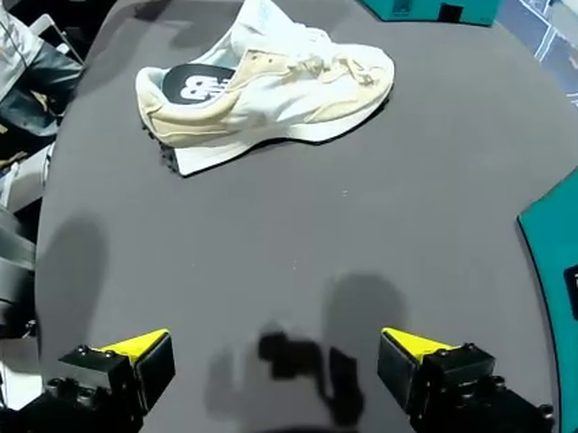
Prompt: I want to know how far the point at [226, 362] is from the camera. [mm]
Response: 230 mm

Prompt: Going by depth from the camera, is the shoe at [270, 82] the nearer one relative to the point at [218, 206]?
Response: Yep

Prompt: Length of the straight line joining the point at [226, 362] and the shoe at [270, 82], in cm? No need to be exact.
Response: 26 cm

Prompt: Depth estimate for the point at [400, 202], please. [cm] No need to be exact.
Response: 28 cm

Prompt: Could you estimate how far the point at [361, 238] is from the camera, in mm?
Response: 267 mm

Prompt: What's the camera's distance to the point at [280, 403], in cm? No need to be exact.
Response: 21 cm

